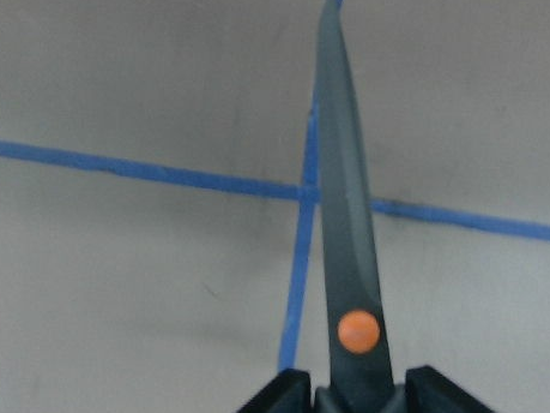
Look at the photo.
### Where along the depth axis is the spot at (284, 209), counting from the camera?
about 348 mm

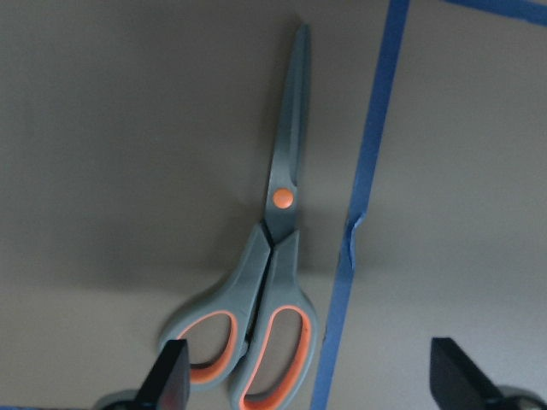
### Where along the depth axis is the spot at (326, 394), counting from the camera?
about 228 mm

